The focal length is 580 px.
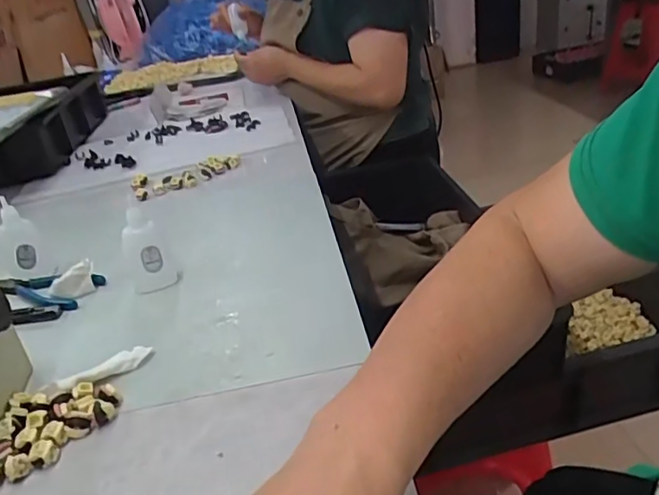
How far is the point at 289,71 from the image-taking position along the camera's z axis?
109.8 cm

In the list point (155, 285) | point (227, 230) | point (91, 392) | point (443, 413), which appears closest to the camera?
point (443, 413)

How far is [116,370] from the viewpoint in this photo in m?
0.452

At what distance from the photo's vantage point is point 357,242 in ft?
2.670

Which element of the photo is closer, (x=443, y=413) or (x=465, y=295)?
(x=443, y=413)

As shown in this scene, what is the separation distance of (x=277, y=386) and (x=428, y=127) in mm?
821

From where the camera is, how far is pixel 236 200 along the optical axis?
79.5 cm

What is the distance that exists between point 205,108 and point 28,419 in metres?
0.819

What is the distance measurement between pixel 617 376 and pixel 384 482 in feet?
1.776

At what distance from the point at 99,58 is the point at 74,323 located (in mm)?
1768

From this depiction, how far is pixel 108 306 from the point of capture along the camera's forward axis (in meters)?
0.553

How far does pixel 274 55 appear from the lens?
107.6cm

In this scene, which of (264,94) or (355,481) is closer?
(355,481)

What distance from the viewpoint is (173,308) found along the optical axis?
20.80 inches

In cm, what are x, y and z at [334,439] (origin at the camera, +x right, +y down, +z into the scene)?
(0.2, 8.4, 25.6)

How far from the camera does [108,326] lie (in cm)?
52.1

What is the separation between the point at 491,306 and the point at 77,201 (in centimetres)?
68.6

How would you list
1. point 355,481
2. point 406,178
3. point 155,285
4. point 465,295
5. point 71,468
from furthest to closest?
point 406,178 → point 155,285 → point 71,468 → point 465,295 → point 355,481

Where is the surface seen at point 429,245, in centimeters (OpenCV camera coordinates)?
(14.1, -0.3, 82.5)

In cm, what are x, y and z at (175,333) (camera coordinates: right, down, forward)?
(-13.0, 7.2, 48.9)

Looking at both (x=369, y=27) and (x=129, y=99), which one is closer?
(x=369, y=27)

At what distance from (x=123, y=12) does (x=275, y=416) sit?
5.611 feet

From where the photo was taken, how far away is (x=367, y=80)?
1025mm
